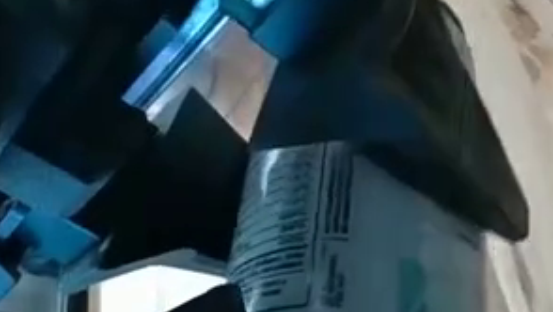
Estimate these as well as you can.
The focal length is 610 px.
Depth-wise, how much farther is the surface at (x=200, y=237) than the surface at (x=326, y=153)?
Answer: roughly 38 millimetres
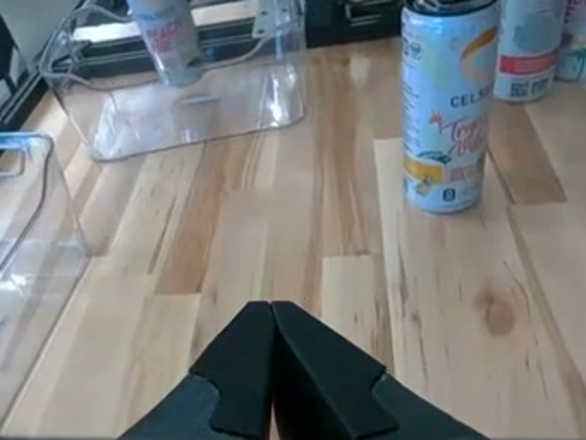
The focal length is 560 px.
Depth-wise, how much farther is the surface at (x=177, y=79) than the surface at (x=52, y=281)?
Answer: roughly 111 millimetres
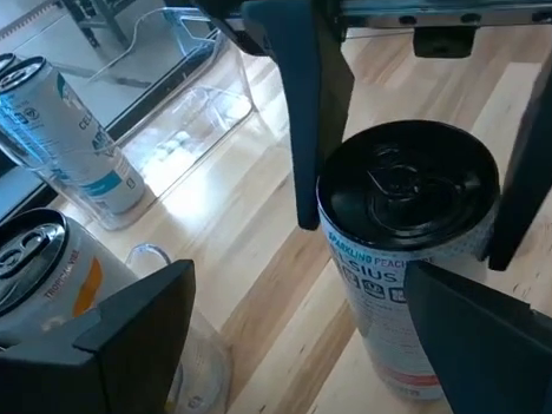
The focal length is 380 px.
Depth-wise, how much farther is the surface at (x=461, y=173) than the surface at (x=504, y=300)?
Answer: roughly 36 millimetres
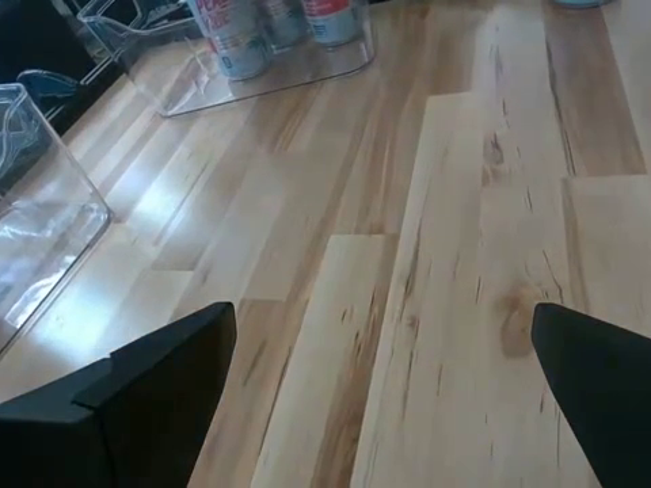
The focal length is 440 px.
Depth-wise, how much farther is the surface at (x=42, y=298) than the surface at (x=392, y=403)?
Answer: roughly 126 millimetres
